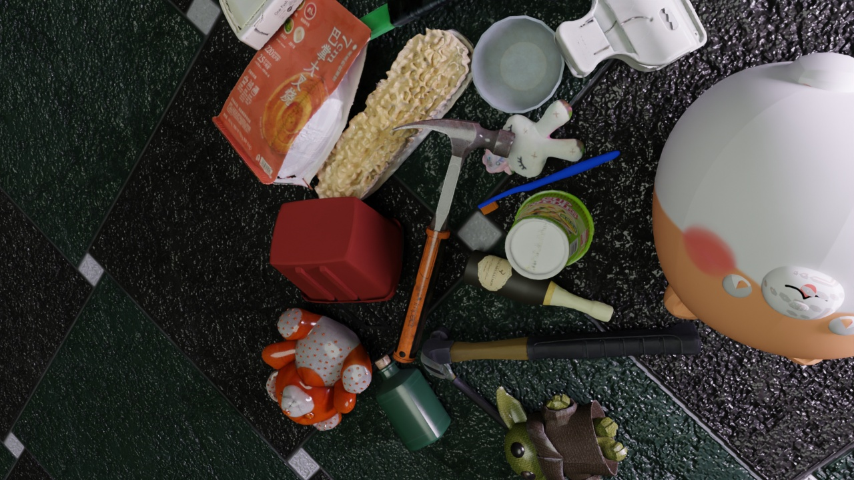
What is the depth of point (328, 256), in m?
0.757
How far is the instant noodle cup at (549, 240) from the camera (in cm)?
70.9
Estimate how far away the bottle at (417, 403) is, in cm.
85.6
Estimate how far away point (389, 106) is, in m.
0.742
